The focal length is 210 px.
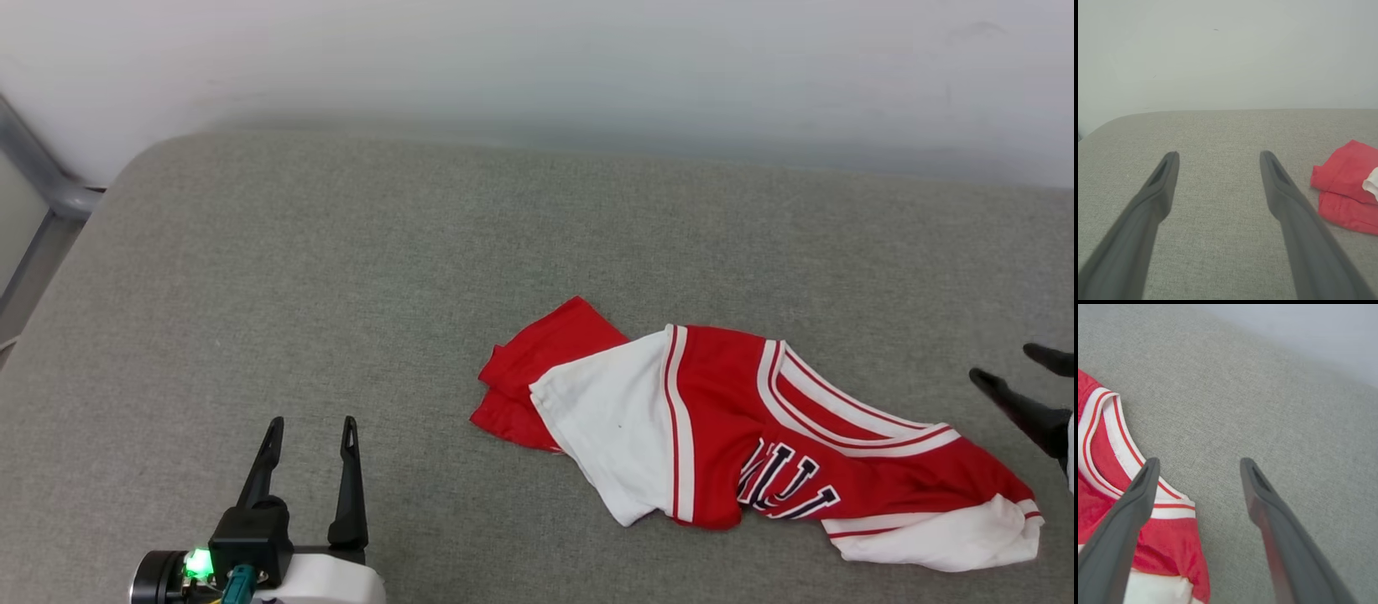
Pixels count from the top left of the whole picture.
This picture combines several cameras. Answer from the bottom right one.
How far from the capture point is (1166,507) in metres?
0.182

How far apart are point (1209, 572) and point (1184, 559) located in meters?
0.031

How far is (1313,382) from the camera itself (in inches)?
11.98

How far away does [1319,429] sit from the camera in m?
0.268

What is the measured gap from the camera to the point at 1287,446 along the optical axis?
0.248 meters

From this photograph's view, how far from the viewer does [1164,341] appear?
276 millimetres

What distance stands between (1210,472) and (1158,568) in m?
0.101

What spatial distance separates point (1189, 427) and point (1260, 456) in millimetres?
86

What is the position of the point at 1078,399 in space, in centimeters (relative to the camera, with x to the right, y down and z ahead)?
(-15.7, -5.9, 19.2)

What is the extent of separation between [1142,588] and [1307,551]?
15.4cm

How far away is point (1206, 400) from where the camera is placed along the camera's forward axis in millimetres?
248

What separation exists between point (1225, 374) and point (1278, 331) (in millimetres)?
306

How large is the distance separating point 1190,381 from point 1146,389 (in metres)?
0.056

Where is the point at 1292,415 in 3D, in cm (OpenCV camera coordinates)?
(8.0, -4.8, 26.8)

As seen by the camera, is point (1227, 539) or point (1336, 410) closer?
point (1227, 539)

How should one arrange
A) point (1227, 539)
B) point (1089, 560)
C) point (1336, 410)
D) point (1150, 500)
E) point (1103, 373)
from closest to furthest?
1. point (1089, 560)
2. point (1150, 500)
3. point (1227, 539)
4. point (1103, 373)
5. point (1336, 410)

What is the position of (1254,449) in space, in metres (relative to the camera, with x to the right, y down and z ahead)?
(0.029, -0.006, 0.237)

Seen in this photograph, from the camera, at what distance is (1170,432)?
8.75 inches

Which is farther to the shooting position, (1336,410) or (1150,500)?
(1336,410)

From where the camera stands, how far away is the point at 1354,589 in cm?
20.6

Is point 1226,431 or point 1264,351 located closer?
point 1226,431

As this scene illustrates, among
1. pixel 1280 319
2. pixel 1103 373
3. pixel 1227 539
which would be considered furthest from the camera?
pixel 1280 319

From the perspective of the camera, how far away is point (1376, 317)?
15.65 inches
